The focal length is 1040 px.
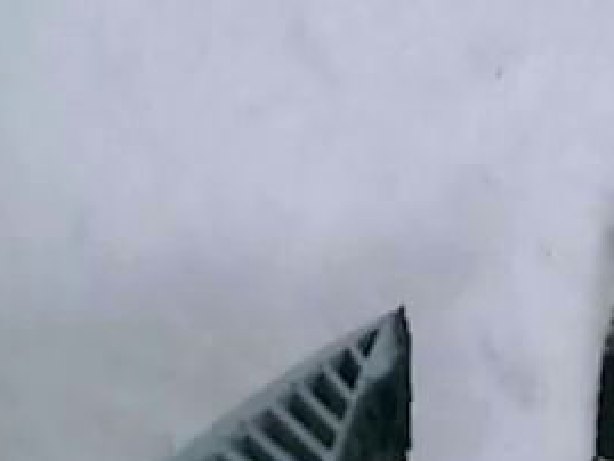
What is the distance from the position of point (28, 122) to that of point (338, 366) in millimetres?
66

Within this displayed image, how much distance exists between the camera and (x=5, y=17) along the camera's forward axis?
165 mm

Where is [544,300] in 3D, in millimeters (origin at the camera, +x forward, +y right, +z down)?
(147, 34, 10)

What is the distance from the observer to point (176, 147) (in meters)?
0.158

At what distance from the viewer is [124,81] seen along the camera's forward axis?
0.528 ft

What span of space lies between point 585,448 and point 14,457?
0.078 m

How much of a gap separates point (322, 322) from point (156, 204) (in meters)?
0.030

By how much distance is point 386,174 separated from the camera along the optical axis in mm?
153

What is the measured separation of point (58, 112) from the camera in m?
0.161

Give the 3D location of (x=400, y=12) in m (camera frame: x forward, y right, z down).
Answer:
(0.159, 0.014, -0.034)

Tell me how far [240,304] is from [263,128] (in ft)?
0.086

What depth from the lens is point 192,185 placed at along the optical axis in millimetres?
156

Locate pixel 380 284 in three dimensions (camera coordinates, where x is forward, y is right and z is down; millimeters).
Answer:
(150, 11, 8)

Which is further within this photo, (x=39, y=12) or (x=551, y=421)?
(x=39, y=12)

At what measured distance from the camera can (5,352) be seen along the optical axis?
0.509ft

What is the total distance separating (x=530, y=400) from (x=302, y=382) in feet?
0.134

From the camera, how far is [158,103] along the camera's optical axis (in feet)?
0.524

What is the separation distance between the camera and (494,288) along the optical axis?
0.148 meters

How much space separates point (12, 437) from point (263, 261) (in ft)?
0.135
